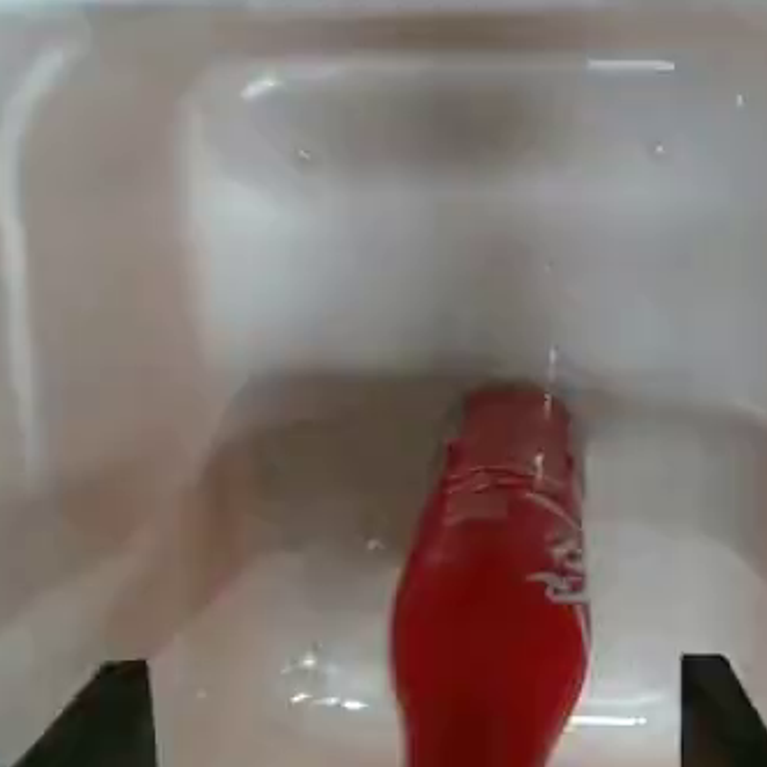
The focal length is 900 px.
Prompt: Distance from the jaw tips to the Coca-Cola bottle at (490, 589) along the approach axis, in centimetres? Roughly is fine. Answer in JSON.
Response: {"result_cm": 6}

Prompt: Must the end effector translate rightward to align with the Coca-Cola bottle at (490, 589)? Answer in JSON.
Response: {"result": true}

